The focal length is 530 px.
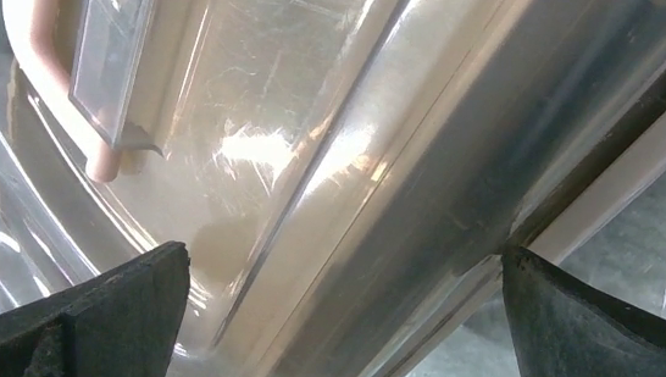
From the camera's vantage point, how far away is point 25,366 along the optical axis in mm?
80

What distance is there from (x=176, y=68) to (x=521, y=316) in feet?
0.403

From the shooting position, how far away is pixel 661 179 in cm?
23.8

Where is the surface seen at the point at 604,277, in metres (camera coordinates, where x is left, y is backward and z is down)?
(-0.140, -0.263, 0.046)

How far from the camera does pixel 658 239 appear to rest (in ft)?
0.791

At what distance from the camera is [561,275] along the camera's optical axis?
0.111 metres

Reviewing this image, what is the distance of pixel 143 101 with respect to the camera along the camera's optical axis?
0.559ft

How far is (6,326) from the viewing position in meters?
0.089

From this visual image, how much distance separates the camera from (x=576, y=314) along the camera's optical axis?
9.3cm

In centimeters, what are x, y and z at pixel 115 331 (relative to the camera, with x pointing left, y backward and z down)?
(4.2, -10.6, 2.8)

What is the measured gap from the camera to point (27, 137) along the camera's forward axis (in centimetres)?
19.4

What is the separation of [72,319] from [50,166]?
0.121 m

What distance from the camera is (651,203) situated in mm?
242

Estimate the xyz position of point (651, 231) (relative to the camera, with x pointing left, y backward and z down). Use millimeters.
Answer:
(-153, -243, 20)

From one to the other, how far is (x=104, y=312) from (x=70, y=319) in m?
0.011

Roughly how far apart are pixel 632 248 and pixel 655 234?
0.013 meters

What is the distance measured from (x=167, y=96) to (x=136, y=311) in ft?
0.258
